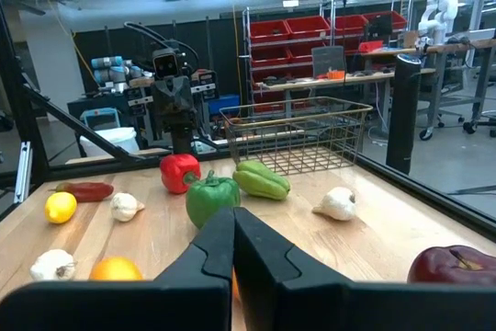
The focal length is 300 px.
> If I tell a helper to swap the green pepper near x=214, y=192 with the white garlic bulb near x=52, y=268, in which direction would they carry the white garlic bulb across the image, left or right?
Right
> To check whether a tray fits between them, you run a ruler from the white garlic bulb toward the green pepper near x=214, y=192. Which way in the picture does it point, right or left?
Right
